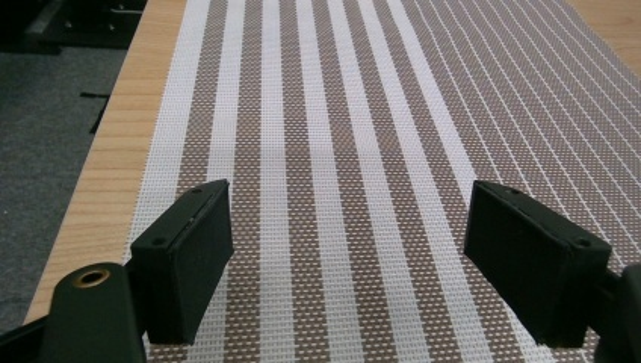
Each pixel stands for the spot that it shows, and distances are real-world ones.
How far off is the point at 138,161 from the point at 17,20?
4.919 ft

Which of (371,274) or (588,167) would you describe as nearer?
(371,274)

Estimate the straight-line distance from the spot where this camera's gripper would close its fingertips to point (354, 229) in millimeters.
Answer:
24

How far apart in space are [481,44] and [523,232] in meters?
0.192

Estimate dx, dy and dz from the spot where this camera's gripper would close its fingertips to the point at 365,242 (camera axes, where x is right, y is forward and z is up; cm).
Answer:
(0.8, 1.8, -1.7)

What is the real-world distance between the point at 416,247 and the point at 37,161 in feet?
3.454

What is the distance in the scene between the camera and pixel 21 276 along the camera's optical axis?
68.9 centimetres

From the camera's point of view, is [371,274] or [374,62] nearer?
[371,274]

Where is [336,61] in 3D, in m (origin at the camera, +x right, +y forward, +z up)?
(0.009, 0.193, 0.071)

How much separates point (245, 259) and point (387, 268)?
0.177 feet

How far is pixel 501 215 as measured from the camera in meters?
0.082

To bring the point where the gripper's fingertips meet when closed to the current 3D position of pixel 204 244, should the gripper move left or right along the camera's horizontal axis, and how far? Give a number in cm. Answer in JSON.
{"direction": "left", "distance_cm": 3.7}

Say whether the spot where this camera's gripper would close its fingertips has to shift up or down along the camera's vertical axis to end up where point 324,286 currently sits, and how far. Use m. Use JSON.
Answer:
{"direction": "down", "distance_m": 0.031}

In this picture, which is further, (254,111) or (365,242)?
(254,111)

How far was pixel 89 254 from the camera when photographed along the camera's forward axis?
0.382 feet

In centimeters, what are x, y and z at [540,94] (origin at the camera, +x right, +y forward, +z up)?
(13.4, 19.9, 5.3)

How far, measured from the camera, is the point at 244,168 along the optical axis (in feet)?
0.473

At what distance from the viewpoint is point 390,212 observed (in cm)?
14.0

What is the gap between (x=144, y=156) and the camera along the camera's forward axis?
14.2 centimetres

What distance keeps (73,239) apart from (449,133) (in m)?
0.172

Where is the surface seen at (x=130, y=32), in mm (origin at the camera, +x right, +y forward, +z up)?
(-656, 1125, 516)

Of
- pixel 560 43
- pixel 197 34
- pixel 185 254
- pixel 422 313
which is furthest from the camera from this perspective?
pixel 560 43

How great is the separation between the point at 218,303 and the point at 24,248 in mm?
873

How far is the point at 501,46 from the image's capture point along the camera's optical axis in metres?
0.224

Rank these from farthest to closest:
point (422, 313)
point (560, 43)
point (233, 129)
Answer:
point (560, 43), point (233, 129), point (422, 313)

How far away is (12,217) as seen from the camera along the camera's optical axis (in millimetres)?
756

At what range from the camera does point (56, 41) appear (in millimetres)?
1071
